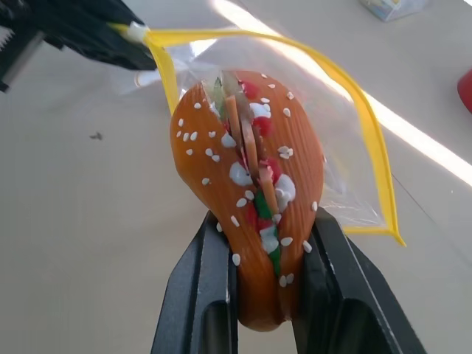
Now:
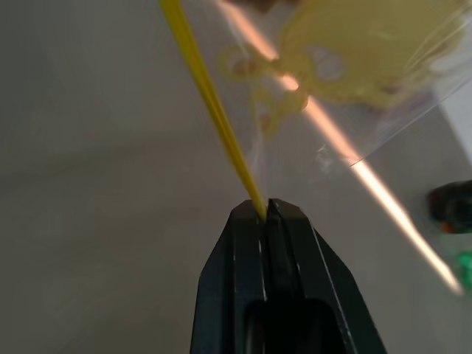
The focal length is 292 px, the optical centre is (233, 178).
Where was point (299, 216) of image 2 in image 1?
on the gripper
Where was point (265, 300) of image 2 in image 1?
on the gripper
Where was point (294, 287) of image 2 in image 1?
on the gripper
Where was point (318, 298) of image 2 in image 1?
on the gripper
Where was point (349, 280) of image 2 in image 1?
on the gripper
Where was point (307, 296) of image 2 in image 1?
on the gripper
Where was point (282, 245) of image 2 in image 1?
on the gripper
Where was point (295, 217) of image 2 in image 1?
on the gripper
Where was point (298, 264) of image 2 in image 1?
on the gripper
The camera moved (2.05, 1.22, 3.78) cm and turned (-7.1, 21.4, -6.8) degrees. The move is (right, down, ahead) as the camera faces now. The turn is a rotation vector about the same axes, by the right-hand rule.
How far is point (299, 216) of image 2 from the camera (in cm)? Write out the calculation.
Same point in image 1: it moves with the camera, so can't triangulate
Depth ≈ 7.6 cm
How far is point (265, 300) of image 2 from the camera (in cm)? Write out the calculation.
Same point in image 1: it moves with the camera, so can't triangulate
Depth ≈ 5.8 cm
